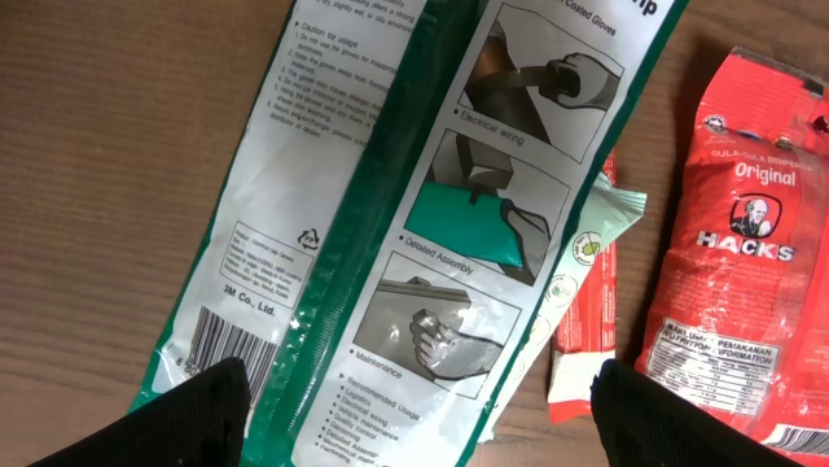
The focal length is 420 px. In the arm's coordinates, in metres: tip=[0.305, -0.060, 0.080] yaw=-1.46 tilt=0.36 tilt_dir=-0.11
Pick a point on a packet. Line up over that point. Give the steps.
Packet: at (735, 352)
Spot straight below the gripper: (402, 311)
Error right in the picture ≈ 0.133 m
Error up in the picture ≈ -0.019 m
Picture right, in the arm's axes = (cos(yaw), sin(yaw)) = (cos(-1.46), sin(-1.46)) = (0.111, -0.994)
Picture up, in the arm's axes = (-sin(yaw), cos(yaw)) = (0.994, 0.111)
Move = error right × picture right + error up × picture up = 0.133 × (0.111, -0.994) + (-0.019) × (0.994, 0.111) = (-0.004, -0.134) m
Target = tip + move = (0.305, -0.060) + (-0.004, -0.134) = (0.301, -0.194) m
Length of the move = √((-0.004)² + (-0.134)²) = 0.134 m
Lined up before the move (within 0.02 m)? 0.134 ≥ 0.02, so no
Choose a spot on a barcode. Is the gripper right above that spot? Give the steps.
Barcode: at (223, 341)
Spot straight below the gripper: (402, 311)
Error right in the picture ≈ -0.069 m
Error up in the picture ≈ -0.015 m
Picture right, in the arm's axes = (cos(yaw), sin(yaw)) = (cos(-1.46), sin(-1.46)) = (0.111, -0.994)
Picture up, in the arm's axes = (-sin(yaw), cos(yaw)) = (0.994, 0.111)
Move = error right × picture right + error up × picture up = -0.069 × (0.111, -0.994) + (-0.015) × (0.994, 0.111) = (-0.023, 0.067) m
Target = tip + move = (0.305, -0.060) + (-0.023, 0.067) = (0.282, 0.007) m
Length of the move = √((-0.023)² + 0.067²) = 0.071 m
Lined up (within 0.02 m)? 0.071 ≥ 0.02, so no
